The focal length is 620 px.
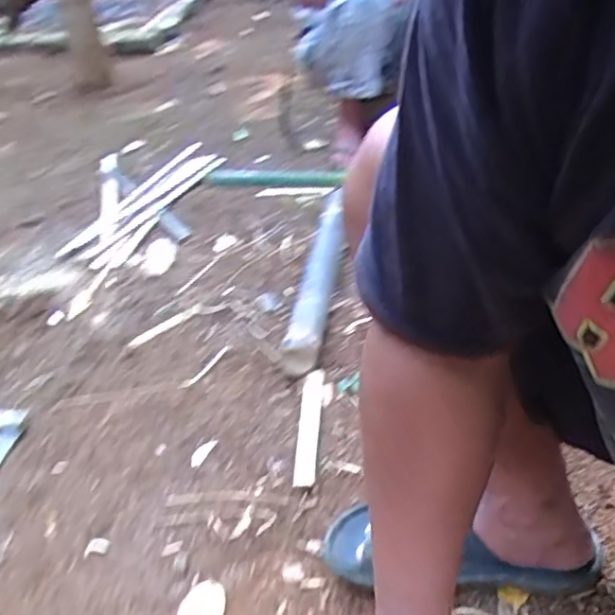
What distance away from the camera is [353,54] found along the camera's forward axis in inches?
63.69

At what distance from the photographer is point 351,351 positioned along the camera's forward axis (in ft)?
3.43

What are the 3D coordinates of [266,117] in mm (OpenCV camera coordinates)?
(-142, -660, 2251)

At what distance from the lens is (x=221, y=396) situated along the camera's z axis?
0.98m

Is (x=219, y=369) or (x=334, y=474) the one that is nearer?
(x=334, y=474)

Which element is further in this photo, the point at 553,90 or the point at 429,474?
the point at 429,474

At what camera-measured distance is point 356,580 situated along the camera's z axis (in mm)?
656

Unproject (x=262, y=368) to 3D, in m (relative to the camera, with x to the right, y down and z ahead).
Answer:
(-0.073, 0.101, 1.025)

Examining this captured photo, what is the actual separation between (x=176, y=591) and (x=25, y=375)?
0.56 meters

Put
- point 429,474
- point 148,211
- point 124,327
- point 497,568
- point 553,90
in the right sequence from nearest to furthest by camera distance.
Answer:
point 553,90 → point 429,474 → point 497,568 → point 124,327 → point 148,211

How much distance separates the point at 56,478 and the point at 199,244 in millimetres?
705

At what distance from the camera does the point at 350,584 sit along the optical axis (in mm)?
662

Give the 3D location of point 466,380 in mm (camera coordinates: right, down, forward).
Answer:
(100, 46, 384)

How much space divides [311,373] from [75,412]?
375mm

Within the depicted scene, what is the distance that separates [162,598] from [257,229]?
94.9cm

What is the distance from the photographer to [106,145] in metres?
2.26

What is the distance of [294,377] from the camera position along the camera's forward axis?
100.2cm

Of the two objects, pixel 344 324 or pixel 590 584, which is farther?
pixel 344 324

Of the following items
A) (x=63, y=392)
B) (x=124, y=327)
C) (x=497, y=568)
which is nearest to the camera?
(x=497, y=568)

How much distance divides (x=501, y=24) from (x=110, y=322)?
44.23 inches

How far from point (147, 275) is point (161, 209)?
12.50 inches

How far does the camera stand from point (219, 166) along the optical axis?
1.85 m

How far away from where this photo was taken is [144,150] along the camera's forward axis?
202.7 centimetres
